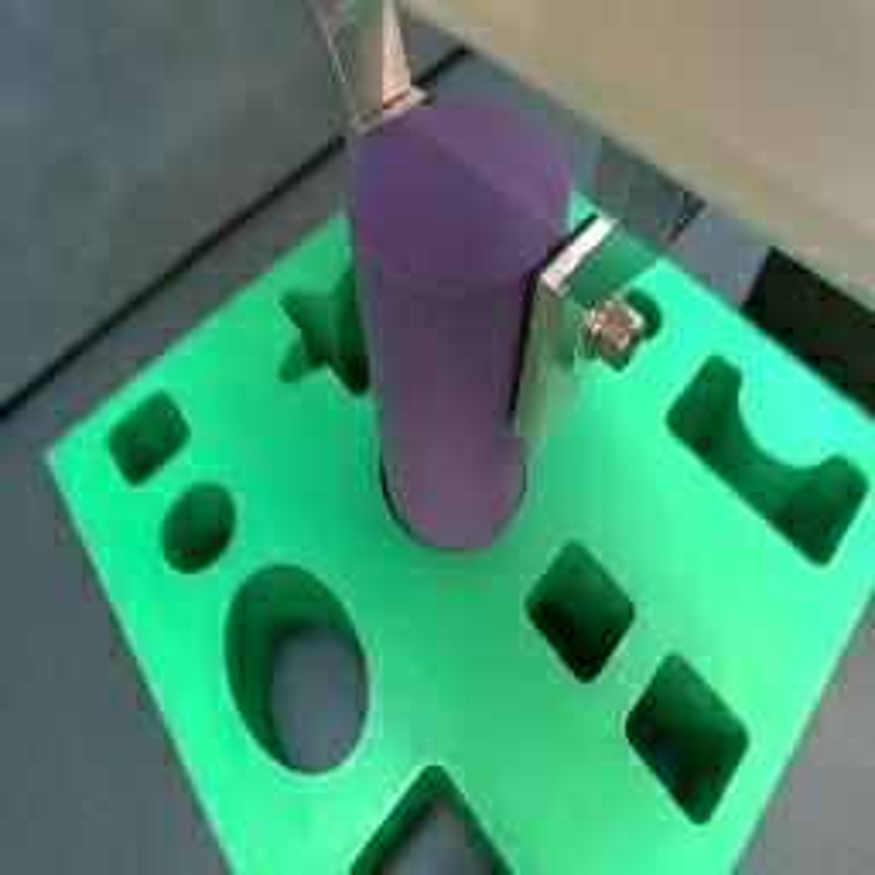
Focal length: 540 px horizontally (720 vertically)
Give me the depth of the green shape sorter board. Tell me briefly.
15.9 cm from the camera.
